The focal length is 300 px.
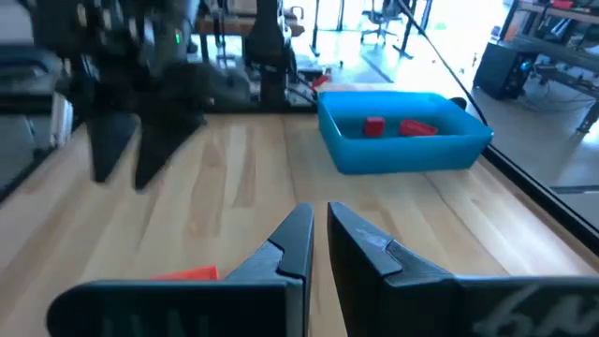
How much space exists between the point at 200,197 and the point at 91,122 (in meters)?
0.18

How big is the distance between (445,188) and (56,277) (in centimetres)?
49.5

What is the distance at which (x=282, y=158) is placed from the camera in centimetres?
50.5

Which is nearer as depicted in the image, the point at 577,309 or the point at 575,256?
the point at 577,309

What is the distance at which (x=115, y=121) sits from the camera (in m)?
0.28

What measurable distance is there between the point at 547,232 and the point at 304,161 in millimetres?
345

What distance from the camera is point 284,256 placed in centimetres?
6.8

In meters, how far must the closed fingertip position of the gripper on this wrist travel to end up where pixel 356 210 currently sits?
0.31

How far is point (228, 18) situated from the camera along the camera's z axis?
1449mm

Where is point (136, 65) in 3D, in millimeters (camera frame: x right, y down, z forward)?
(-126, -79, 236)

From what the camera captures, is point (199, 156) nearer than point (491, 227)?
No

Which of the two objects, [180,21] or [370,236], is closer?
[370,236]

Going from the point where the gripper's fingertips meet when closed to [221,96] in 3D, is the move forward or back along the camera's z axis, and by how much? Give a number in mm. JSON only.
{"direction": "forward", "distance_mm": 109}

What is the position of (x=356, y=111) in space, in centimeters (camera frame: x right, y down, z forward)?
(11.5, -10.7, 59.9)

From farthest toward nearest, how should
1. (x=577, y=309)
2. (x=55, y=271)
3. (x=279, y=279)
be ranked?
1. (x=55, y=271)
2. (x=279, y=279)
3. (x=577, y=309)

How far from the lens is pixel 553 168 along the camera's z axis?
202.4 cm

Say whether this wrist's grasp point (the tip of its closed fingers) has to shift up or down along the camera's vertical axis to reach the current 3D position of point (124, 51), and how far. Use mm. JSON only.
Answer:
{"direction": "up", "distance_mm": 104}

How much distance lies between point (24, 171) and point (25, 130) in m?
0.14

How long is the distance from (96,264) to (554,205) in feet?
1.90

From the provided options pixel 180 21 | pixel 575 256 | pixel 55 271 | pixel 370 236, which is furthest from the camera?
pixel 575 256

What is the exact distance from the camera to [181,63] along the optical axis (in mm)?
209

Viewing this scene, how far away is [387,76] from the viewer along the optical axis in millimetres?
3255

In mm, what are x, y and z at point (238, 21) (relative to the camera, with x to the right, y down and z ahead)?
(-288, -700, 1470)

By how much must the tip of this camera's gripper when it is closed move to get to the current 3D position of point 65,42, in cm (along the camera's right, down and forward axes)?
(-16.3, -10.0, 8.9)

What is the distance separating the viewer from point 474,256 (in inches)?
13.91

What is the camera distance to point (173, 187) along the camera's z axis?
42.8 cm

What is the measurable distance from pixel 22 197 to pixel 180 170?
0.20 meters
